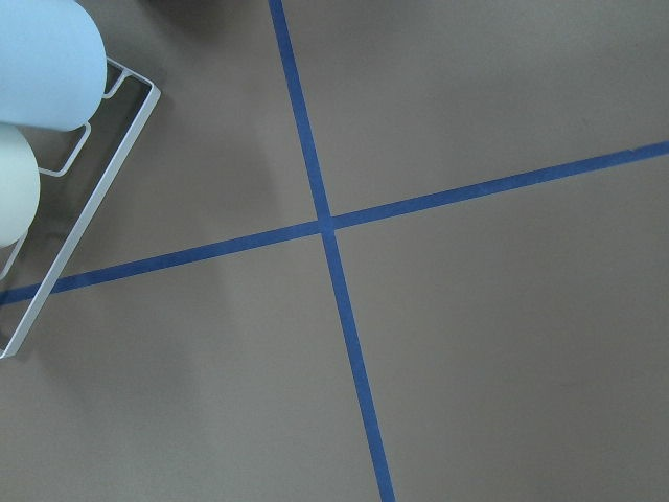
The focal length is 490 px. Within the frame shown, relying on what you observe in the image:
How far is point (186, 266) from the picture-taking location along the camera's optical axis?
35.8 centimetres

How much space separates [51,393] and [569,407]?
378mm

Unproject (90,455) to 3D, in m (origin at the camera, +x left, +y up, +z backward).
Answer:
(0.178, -0.147, -0.353)

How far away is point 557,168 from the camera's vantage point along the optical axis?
1.182 feet

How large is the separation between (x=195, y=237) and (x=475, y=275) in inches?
8.16

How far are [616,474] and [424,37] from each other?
0.351 m

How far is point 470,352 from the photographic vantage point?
0.355 metres

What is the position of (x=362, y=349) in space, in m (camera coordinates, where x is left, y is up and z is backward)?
(-0.020, -0.070, -0.355)

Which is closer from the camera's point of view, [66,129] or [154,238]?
[66,129]

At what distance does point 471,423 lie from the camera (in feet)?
1.158

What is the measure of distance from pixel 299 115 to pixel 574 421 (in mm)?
302

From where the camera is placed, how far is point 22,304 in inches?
14.06

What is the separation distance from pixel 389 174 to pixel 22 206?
23.4 centimetres

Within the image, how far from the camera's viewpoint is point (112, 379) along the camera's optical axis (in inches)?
13.98

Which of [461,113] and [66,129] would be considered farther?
[461,113]

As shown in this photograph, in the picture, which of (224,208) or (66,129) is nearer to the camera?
(66,129)

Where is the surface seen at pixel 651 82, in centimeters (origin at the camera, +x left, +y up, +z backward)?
(-23.8, 12.9, -36.3)

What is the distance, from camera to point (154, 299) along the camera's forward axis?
1.172 feet

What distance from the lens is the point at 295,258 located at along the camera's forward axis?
1.175 feet

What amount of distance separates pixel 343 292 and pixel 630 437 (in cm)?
23.4

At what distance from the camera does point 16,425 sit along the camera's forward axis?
1.161 ft
